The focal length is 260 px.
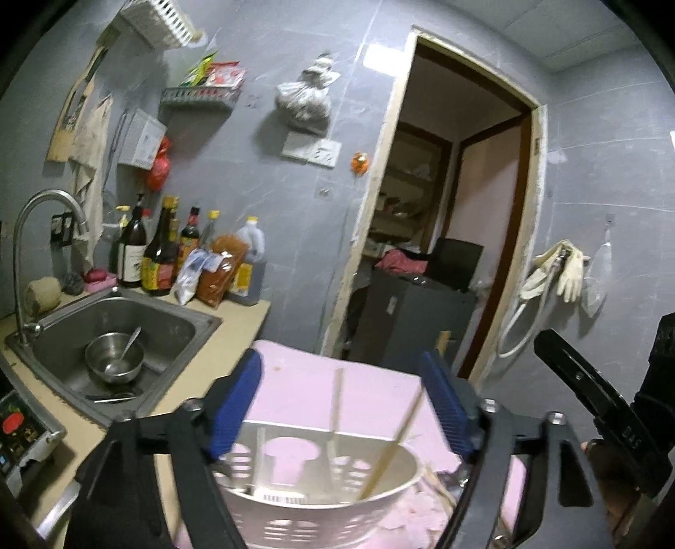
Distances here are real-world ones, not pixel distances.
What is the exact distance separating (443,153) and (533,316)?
1.667 m

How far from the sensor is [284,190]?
0.745 meters

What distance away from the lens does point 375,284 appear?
162.4 centimetres

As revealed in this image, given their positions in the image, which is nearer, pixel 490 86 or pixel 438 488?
pixel 438 488

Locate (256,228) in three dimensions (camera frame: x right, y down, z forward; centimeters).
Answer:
(-23.6, -16.2, 70.6)

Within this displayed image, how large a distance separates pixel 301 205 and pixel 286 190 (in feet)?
0.217

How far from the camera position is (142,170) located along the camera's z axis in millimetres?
571

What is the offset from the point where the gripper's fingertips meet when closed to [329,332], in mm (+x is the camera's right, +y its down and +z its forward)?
(-31, 129, 745)

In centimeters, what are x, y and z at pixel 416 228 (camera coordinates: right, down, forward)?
(66.4, -48.0, 212.4)

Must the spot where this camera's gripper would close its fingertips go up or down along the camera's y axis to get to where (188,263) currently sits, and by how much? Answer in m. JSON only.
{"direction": "up", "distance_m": 0.092}

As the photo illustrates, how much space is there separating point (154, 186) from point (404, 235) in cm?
188.9

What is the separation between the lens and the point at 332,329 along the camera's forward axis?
2.873 ft

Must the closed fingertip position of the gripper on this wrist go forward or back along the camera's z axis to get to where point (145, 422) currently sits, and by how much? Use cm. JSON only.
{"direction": "back", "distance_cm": 6.6}

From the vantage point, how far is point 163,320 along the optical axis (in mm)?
524

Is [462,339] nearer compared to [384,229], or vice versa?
[462,339]

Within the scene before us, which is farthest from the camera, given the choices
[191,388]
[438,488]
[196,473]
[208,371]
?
[208,371]

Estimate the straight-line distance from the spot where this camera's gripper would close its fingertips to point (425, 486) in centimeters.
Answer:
28.8

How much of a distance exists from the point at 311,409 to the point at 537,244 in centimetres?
109.6

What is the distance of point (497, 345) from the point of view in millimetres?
932

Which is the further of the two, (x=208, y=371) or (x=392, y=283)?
(x=392, y=283)

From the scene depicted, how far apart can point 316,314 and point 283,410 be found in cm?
50.8

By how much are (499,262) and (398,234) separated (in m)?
1.164

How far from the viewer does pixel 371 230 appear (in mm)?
2057

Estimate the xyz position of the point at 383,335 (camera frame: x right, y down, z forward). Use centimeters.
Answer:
(24.0, 27.3, 136.9)

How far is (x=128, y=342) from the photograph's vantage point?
18.94 inches

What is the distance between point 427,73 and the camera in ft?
4.296

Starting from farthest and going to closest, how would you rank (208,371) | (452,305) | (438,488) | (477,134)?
(477,134) > (452,305) > (208,371) > (438,488)
